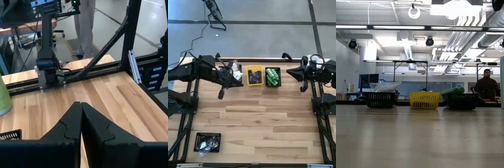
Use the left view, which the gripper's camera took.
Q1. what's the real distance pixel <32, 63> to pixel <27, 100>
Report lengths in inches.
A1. 74.5 inches

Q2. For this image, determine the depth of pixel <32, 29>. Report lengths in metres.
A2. 1.473 metres

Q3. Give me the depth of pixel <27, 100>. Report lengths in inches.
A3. 25.0 inches

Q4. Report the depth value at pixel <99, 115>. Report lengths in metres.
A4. 0.083 metres

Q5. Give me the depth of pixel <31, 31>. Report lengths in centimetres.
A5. 147.9 centimetres

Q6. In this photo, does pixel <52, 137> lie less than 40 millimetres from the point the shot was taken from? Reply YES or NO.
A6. NO

